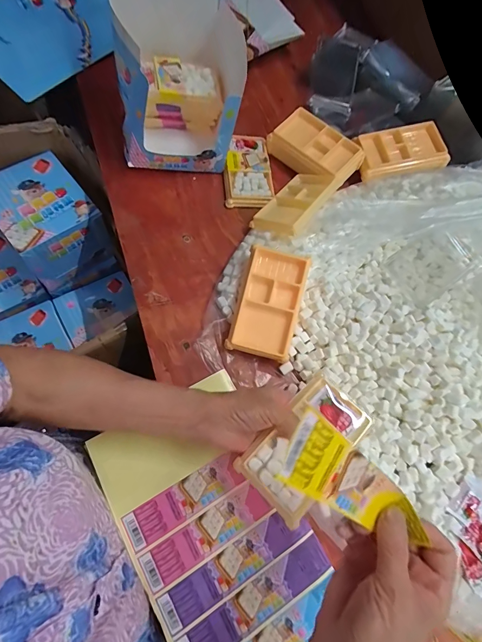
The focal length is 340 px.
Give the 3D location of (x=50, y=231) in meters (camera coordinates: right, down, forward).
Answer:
(-0.309, -0.146, 0.549)

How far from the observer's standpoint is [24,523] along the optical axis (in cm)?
22.0

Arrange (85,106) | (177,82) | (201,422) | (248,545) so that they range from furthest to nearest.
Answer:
(85,106) > (177,82) > (248,545) > (201,422)

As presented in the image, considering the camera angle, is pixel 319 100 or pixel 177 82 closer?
pixel 177 82

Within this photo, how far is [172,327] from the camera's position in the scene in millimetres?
438

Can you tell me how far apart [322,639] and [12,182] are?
0.713 metres

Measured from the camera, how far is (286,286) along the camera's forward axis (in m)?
0.437

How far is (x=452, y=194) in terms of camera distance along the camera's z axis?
504 millimetres

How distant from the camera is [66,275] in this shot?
0.637 m

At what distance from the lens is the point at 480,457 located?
1.372 ft

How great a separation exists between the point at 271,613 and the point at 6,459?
0.295 m

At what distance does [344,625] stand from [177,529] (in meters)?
0.184

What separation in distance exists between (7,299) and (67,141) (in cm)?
31.3

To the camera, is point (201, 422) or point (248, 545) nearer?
point (201, 422)

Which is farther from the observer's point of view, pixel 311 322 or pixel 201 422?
pixel 311 322

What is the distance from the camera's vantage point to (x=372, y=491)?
23.0 cm

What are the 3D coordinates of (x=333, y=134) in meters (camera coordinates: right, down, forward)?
(0.147, -0.297, 0.539)

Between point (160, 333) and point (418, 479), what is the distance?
14.13 inches

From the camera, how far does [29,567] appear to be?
21.2 centimetres

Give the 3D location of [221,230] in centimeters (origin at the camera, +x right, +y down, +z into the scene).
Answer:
(-2.9, -13.2, 49.3)

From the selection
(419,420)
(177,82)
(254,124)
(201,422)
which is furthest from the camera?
(254,124)

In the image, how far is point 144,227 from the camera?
487 mm

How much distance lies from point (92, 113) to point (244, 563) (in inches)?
25.92
